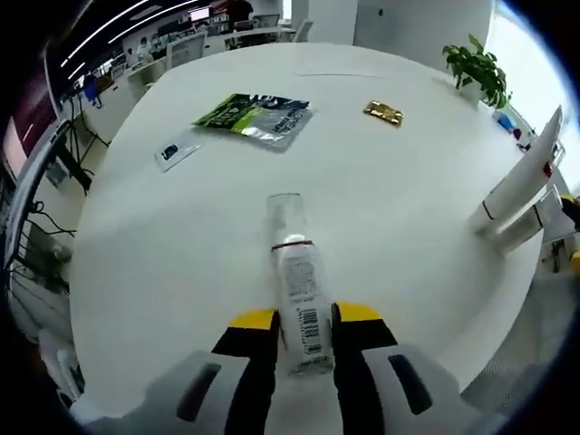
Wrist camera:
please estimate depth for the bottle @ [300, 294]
3.9 in

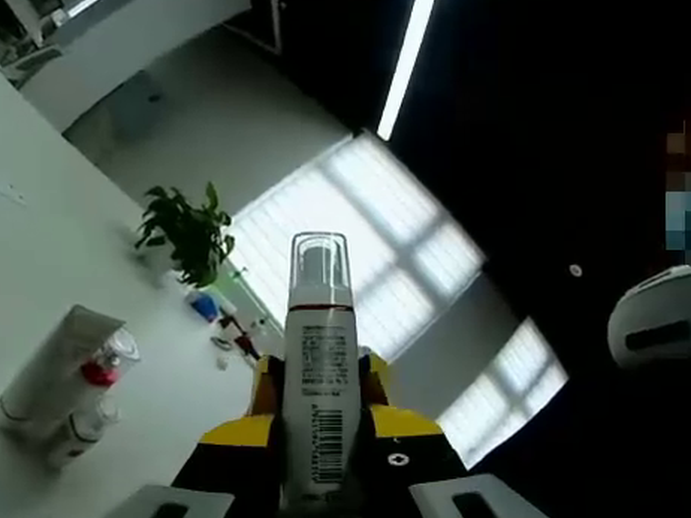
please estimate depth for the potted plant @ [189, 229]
36.6 in

